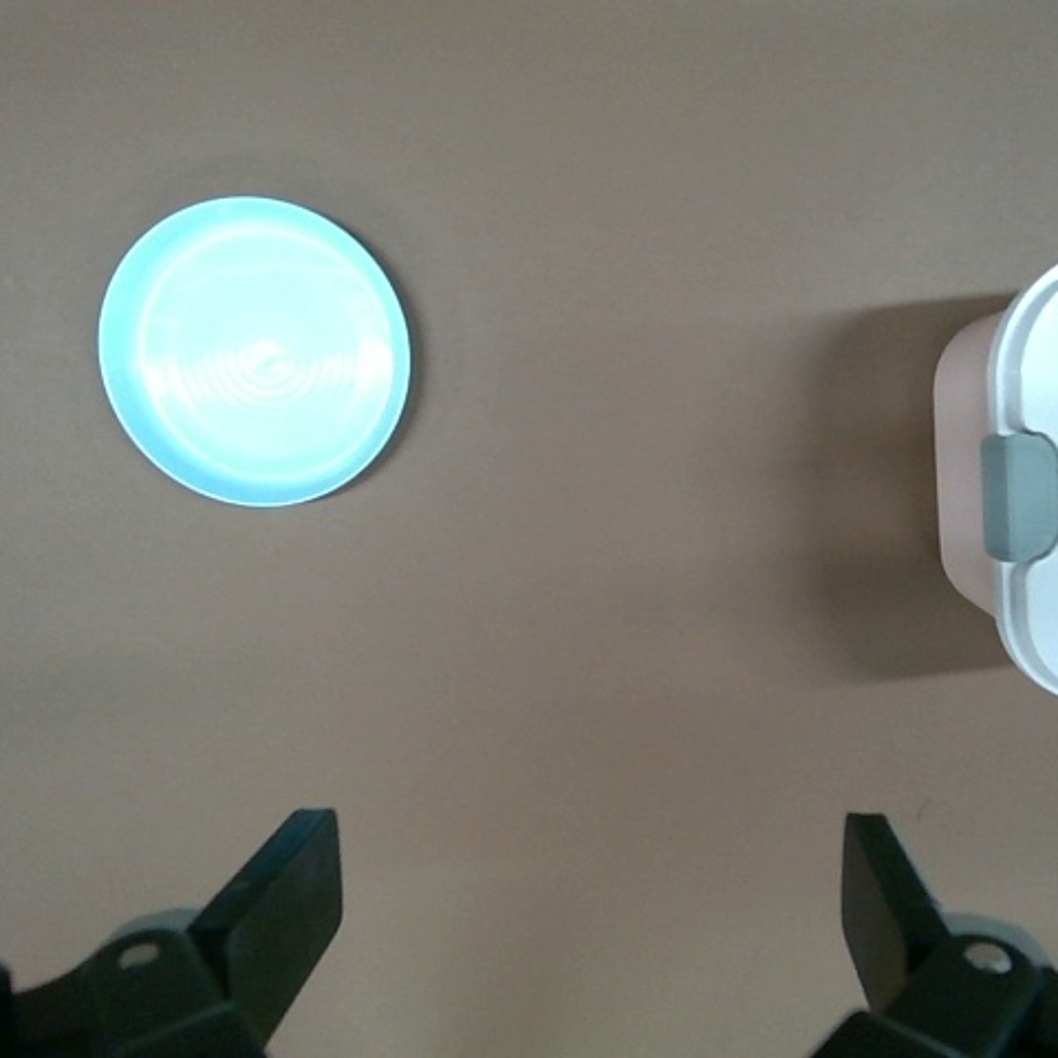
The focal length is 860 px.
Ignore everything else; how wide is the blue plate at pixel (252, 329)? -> About 185 mm.
